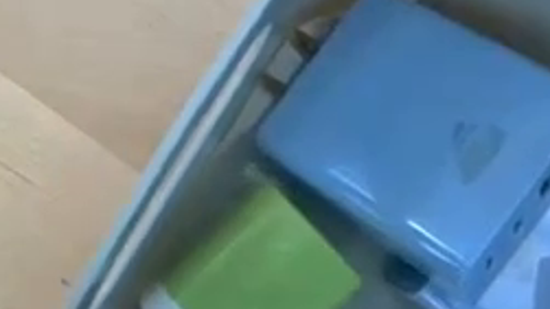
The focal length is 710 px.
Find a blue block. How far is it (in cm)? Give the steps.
Location: (426, 126)
Edges: (324, 43), (543, 211)
Size in pixels = sqrt((543 - 324)^2 + (211 - 43)^2) = 276 px
True size ≈ 5.7 cm
Distance from the camera = focal length * true size / size in pixels = 710 * 5.7 / 276 = 14.7 cm
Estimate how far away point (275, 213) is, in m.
0.15
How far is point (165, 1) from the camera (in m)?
0.17
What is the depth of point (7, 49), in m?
0.17
